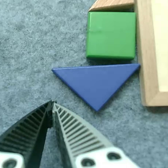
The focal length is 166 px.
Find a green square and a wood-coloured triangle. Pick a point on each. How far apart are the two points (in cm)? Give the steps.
Green square: at (111, 34), depth ≈ 11.7 cm
Wood-coloured triangle: at (116, 2), depth ≈ 11.9 cm
Difference in the image plane ≈ 2.4 cm
Depth difference = 11.9 − 11.7 = 0.2 cm
Distance = √(difference in the image plane² + depth difference²) = √(2.4² + 0.2²) = 2.4 cm
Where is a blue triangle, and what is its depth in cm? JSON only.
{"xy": [97, 80], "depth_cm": 11.6}
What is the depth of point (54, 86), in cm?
12.8
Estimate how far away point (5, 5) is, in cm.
13.5
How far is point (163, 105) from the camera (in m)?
0.113
